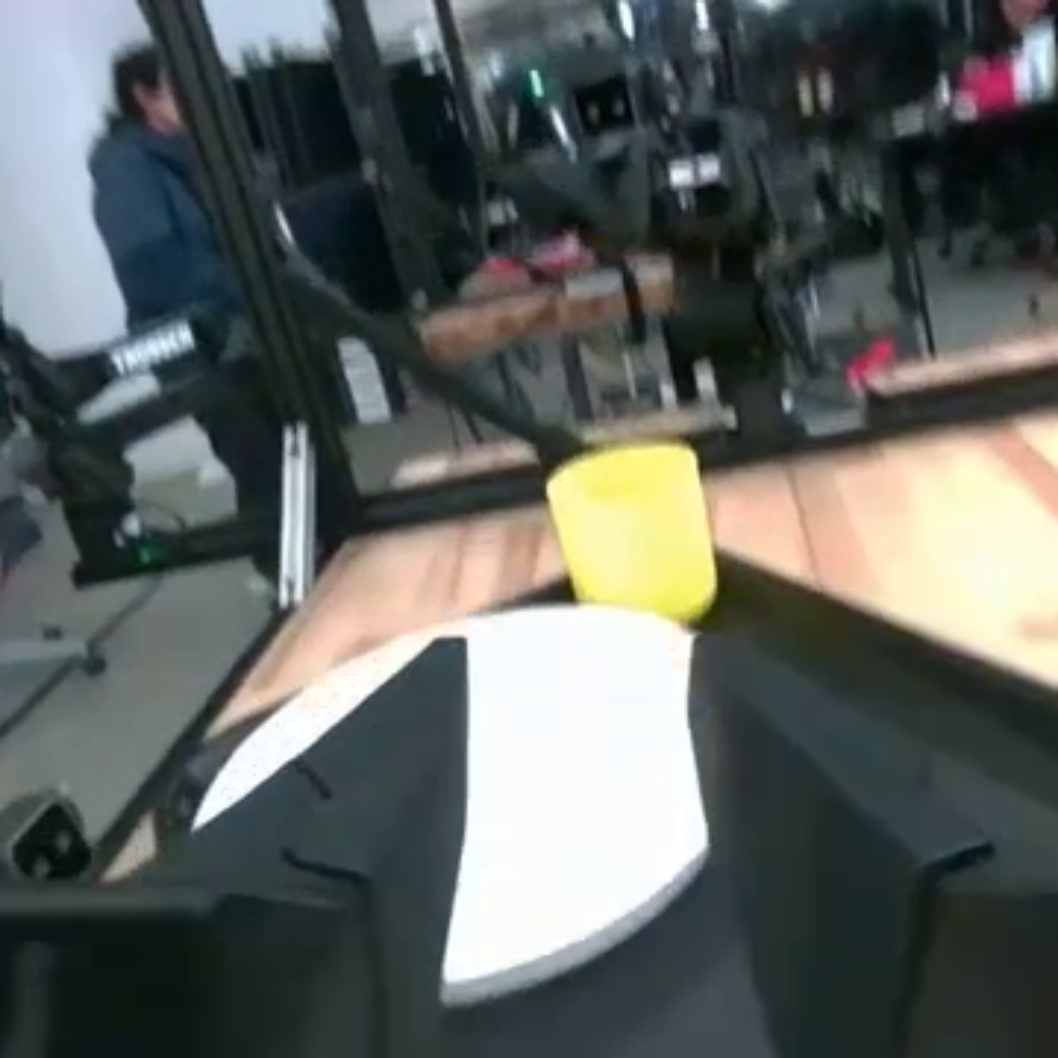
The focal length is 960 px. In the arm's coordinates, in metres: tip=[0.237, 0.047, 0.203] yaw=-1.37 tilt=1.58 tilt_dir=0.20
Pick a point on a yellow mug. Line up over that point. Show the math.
Yellow mug: pixel (627, 509)
Where the gripper would land: below the picture
Offset right in the picture ~ 0.016 m
Offset up in the picture ~ 0.397 m
Picture right, in the arm's axes = (cos(yaw), sin(yaw)) = (cos(-1.37), sin(-1.37)) = (0.199, -0.980)
Picture up, in the arm's axes = (-sin(yaw), cos(yaw)) = (0.980, 0.199)
Move = offset right * picture right + offset up * picture up = 0.016 * (0.199, -0.980) + 0.397 * (0.980, 0.199) = (0.392, 0.063) m
Target = tip + move = (0.237, 0.047) + (0.392, 0.063) = (0.629, 0.110) m
Length of the move = sqrt(0.392**2 + 0.063**2) = 0.397 m
Already lined up (within 0.02 m)? 0.397 >= 0.02, so no
